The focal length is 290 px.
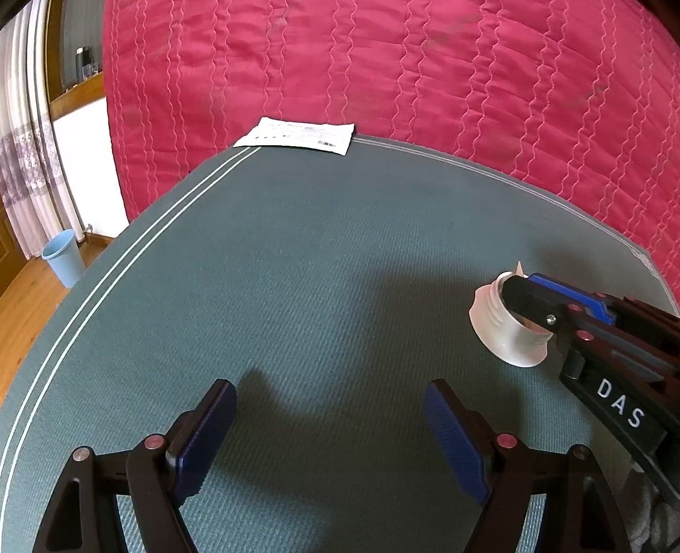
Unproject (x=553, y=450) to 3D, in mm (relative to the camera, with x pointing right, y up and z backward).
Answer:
(118, -90, -102)

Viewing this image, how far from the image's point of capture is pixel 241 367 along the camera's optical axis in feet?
0.422

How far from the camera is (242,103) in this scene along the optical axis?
393mm

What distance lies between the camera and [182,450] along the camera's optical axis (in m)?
0.061

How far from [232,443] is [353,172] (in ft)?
0.897

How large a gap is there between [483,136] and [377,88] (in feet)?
0.552

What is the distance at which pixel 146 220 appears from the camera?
210 millimetres

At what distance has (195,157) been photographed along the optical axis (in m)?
0.467

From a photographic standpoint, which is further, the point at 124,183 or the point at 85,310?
the point at 124,183

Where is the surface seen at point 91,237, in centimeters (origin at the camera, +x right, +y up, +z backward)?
(-142.9, 27.4, -119.9)

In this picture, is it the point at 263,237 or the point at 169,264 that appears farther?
the point at 263,237

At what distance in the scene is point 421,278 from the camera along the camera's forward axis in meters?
0.186

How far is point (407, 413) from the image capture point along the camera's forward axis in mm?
120

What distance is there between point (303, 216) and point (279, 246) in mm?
43

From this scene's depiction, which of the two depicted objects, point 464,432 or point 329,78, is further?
point 329,78

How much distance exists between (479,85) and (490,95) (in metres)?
0.021

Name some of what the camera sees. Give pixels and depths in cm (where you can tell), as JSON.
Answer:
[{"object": "red quilt", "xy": [399, 60], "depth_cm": 31.7}, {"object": "blue bin", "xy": [64, 256]}, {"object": "white paper slip", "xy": [297, 137], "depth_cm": 34.9}]

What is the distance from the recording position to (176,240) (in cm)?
19.3
